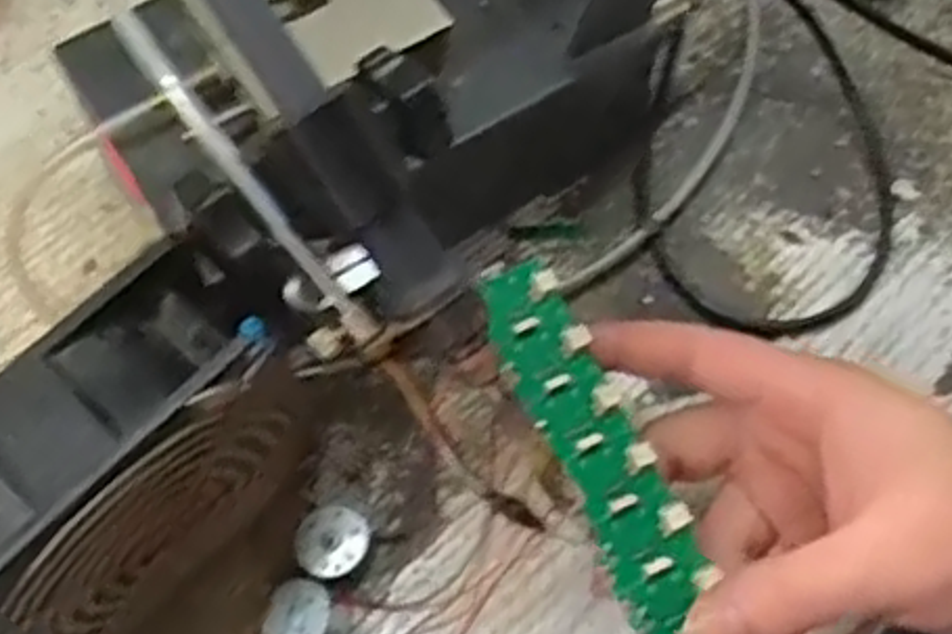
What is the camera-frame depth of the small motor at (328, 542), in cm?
37.7
